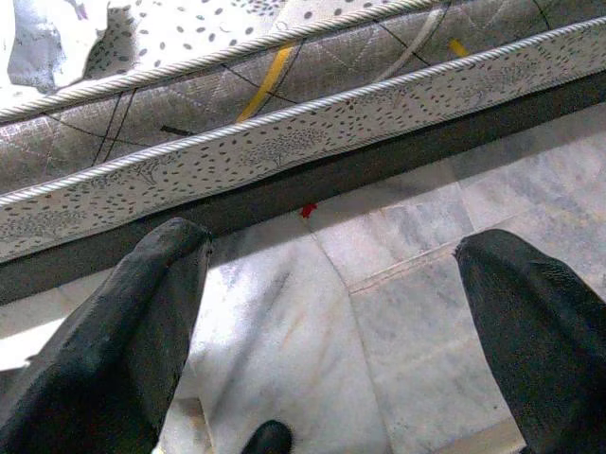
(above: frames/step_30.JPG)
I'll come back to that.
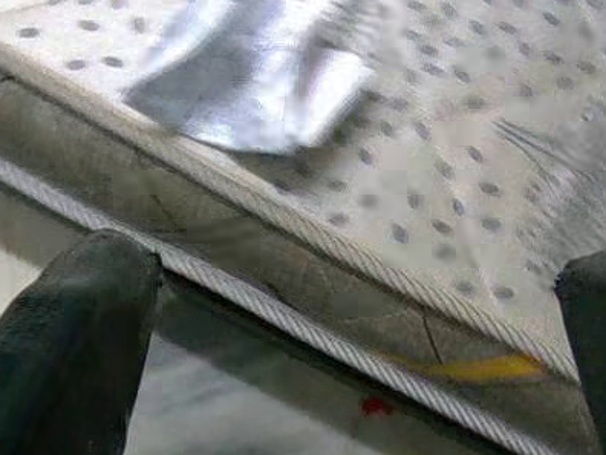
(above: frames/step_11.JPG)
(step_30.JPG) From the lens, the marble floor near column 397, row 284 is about 71.7 centimetres away.
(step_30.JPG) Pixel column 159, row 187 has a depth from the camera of 44.9 centimetres.
